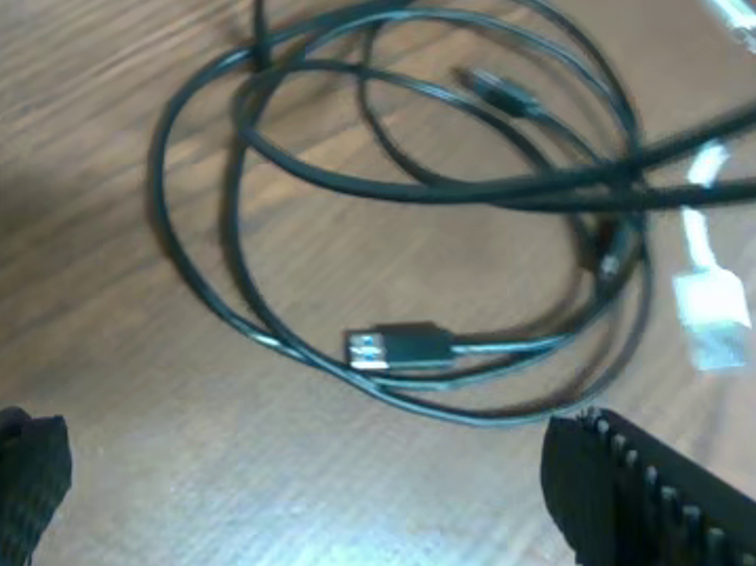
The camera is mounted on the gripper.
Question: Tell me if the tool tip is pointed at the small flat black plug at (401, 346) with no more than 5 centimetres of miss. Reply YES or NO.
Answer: NO

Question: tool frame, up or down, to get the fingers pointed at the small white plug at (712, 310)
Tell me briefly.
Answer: Shift down.

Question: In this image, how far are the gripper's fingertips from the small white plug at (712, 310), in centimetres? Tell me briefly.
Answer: It's 27.9 centimetres.

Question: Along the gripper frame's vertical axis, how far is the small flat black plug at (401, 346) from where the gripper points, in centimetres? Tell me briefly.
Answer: It's 9.0 centimetres down.

